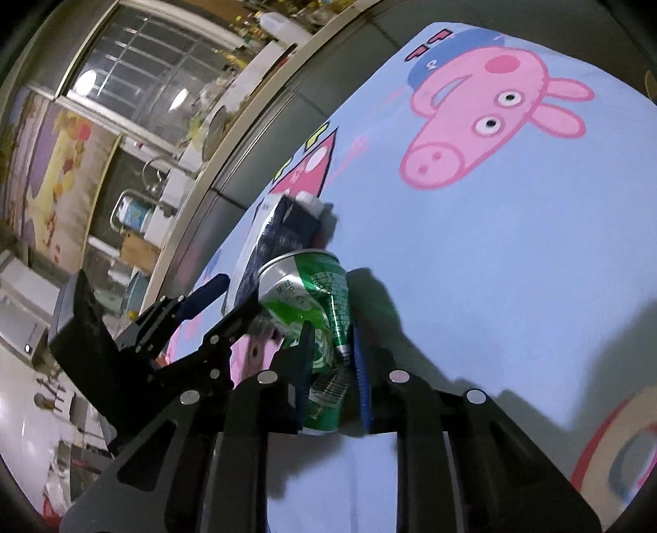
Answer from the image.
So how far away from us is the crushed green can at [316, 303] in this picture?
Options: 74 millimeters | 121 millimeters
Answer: 121 millimeters
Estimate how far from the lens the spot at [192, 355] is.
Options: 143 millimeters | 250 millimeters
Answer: 143 millimeters
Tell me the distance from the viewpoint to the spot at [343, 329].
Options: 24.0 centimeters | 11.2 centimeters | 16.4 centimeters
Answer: 11.2 centimeters
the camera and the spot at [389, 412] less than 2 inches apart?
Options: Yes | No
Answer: No
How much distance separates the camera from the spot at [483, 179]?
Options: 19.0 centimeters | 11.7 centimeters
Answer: 11.7 centimeters
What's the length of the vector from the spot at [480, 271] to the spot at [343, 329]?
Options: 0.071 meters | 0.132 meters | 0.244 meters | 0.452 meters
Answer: 0.071 meters
